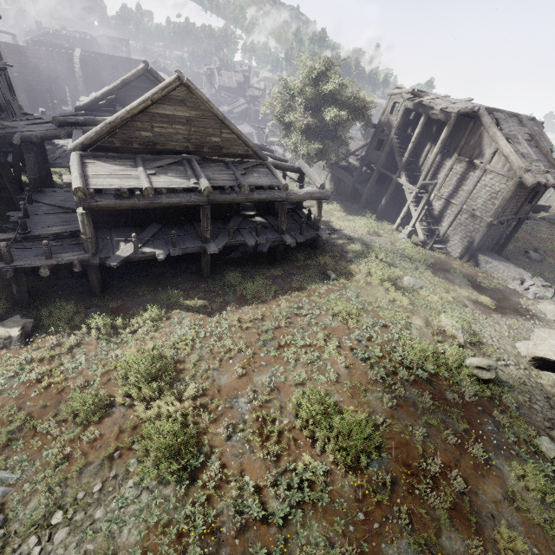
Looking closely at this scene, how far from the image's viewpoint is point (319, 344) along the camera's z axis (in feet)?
34.0

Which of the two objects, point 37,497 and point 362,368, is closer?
point 37,497

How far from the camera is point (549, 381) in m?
11.1

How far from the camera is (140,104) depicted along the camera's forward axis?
10992mm

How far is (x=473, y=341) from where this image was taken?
11984 mm

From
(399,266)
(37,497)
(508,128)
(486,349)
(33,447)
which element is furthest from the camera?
(508,128)

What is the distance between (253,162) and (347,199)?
1610 cm

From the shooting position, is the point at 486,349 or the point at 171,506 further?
the point at 486,349

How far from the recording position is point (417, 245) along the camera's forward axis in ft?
71.1

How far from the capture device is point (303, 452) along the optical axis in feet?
23.6

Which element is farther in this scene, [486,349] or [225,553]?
[486,349]

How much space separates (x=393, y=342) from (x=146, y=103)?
44.0ft

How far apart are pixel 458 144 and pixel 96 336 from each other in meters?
25.9

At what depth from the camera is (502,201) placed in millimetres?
18594

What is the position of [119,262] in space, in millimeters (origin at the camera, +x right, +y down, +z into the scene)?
(-6202, -595, 10875)

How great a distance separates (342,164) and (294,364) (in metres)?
29.1

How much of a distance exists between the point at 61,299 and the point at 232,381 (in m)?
8.09

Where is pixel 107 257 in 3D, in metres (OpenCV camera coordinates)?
(-6.78, -0.81, 11.09)

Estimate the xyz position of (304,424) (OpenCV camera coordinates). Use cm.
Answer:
(75, 403, 761)

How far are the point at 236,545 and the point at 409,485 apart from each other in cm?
413

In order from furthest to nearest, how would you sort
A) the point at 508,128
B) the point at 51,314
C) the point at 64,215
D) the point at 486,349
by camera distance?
the point at 508,128 > the point at 64,215 > the point at 486,349 > the point at 51,314

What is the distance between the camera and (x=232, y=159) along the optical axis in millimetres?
14031

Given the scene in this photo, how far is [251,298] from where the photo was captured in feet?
41.3
